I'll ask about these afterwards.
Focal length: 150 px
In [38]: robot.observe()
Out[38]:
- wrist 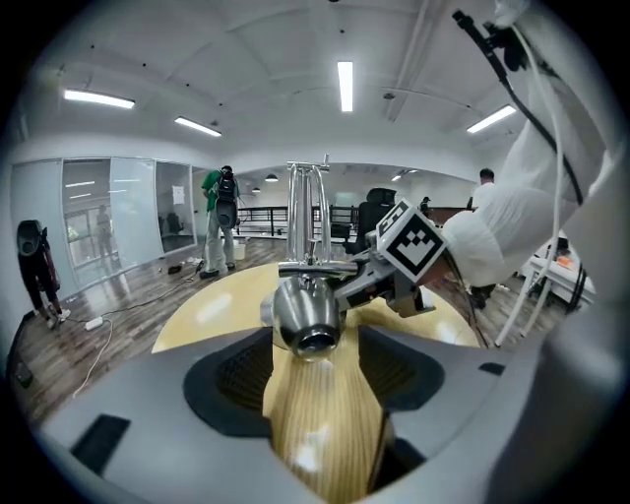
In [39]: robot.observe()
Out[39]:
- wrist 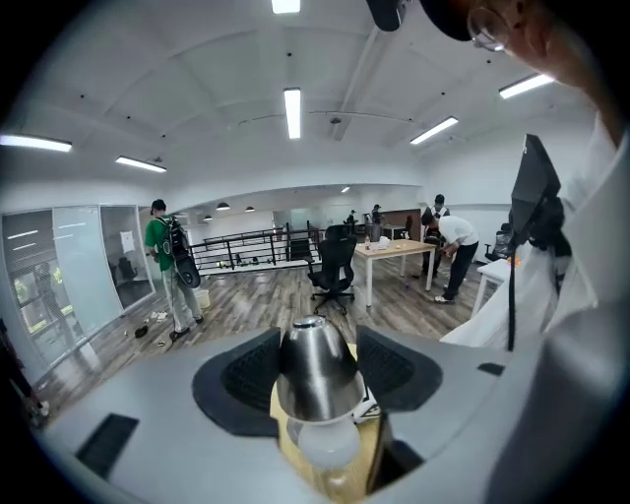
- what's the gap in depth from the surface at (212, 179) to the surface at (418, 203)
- about 1.06 m
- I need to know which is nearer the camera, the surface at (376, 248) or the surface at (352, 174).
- the surface at (376, 248)
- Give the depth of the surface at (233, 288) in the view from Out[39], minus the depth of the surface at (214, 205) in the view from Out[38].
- 1.11 m
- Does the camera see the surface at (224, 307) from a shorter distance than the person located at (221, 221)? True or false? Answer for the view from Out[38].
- true
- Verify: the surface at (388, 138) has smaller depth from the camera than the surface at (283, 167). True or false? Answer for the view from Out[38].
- true
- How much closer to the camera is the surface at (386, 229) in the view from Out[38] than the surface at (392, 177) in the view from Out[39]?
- 3.60 m
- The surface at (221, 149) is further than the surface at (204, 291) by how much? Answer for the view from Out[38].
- about 3.45 m
